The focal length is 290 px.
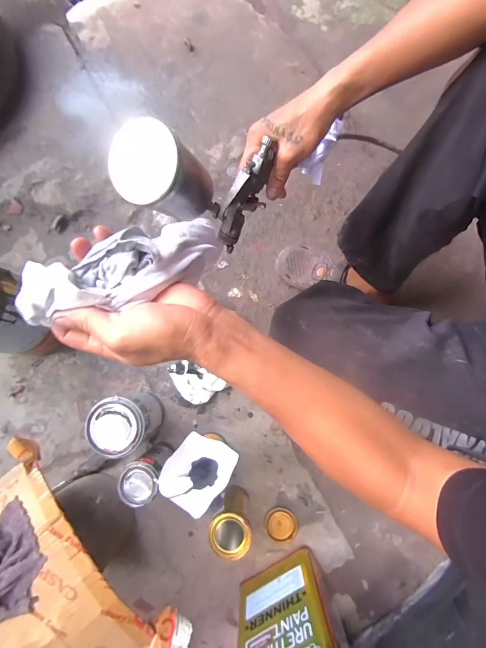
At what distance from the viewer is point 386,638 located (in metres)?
0.501

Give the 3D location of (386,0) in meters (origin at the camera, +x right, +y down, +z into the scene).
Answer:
(0.420, -0.946, 0.860)

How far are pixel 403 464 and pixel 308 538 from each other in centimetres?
46.9

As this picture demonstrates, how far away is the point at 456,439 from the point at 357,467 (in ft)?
0.697

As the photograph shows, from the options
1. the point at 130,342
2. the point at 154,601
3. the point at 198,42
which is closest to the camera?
the point at 130,342

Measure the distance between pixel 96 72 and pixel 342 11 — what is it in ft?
2.342

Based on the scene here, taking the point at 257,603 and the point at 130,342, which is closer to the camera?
the point at 130,342

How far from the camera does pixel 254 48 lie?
2.606 ft

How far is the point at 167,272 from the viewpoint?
0.855 feet

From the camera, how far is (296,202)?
0.741 meters

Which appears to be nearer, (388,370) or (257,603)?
(388,370)

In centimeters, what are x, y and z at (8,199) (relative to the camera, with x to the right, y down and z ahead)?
(-58.4, -31.0, 73.2)

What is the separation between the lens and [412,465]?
0.864 feet

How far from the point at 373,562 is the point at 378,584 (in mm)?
43

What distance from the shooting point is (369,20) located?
85.9 cm

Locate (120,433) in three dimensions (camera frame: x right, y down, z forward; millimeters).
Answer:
(-216, 193, 517)

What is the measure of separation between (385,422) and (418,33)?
0.363 m

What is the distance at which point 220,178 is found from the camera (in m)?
0.731

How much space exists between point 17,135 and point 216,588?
1.162 metres

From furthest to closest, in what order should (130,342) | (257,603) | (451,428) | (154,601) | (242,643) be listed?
1. (154,601)
2. (257,603)
3. (242,643)
4. (451,428)
5. (130,342)

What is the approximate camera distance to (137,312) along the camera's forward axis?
0.231m

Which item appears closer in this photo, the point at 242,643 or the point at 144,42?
the point at 242,643

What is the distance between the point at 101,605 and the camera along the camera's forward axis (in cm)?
40.8
